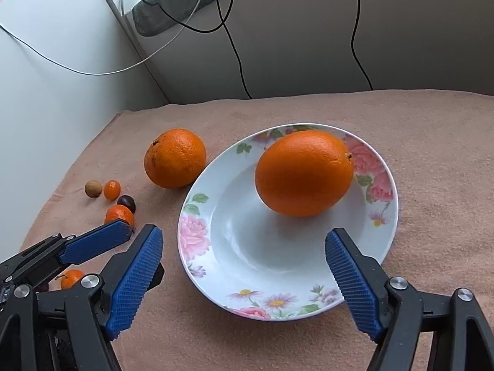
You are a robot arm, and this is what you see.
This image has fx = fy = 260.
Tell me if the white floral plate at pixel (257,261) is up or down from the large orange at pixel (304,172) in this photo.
Down.
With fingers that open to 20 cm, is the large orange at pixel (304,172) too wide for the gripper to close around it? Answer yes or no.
No.
